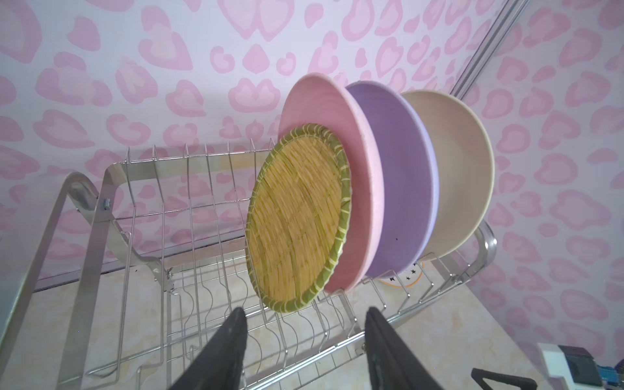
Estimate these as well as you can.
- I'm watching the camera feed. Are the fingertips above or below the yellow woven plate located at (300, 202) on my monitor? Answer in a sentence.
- The fingertips appear below the yellow woven plate located at (300, 202) in the shot.
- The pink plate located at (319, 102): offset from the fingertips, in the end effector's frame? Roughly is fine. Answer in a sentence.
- You'd move 14 mm to the right, 68 mm up and 154 mm forward.
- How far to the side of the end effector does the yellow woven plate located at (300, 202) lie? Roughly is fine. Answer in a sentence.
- I need to move sideways to line up with the yellow woven plate located at (300, 202), and the move is 5 mm to the left.
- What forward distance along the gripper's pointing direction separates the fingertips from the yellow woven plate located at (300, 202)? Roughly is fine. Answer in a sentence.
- The approach-axis offset between the TCP and the yellow woven plate located at (300, 202) is 134 mm.
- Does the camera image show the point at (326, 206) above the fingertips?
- Yes.
